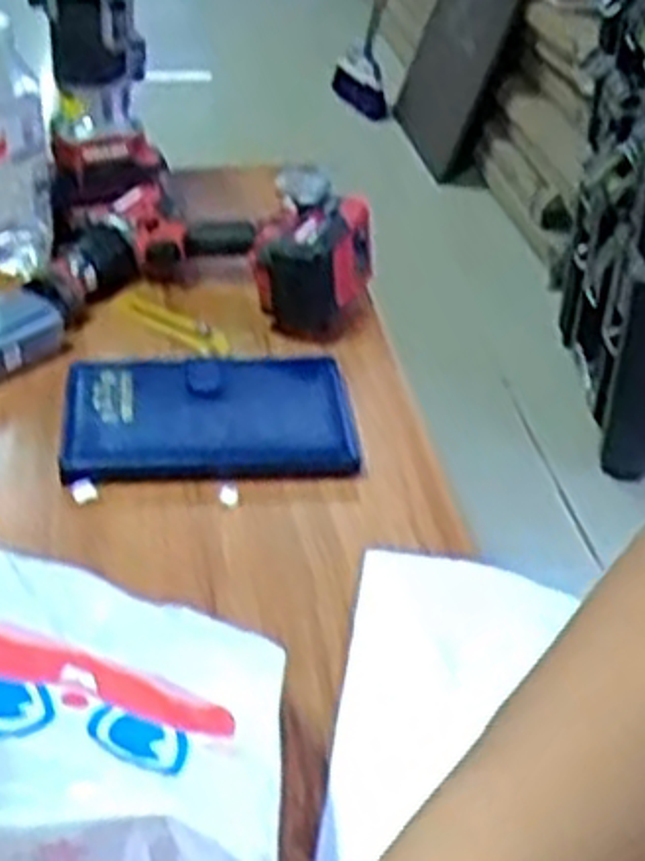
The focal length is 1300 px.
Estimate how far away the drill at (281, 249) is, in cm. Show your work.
Endpoints: (57, 224), (371, 247)
True size: about 28.5 cm
Apparent size = sqrt((371 - 57)^2 + (247 - 224)^2) = 315 px
Depth = focal length * true size / apparent size = 1300 * 28.5 / 315 = 117.6 cm
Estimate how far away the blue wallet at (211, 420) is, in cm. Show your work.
Endpoints: (62, 426), (355, 420)
True size: about 22.4 cm
Apparent size = sqrt((355 - 62)^2 + (426 - 420)^2) = 293 px
Depth = focal length * true size / apparent size = 1300 * 22.4 / 293 = 99.4 cm
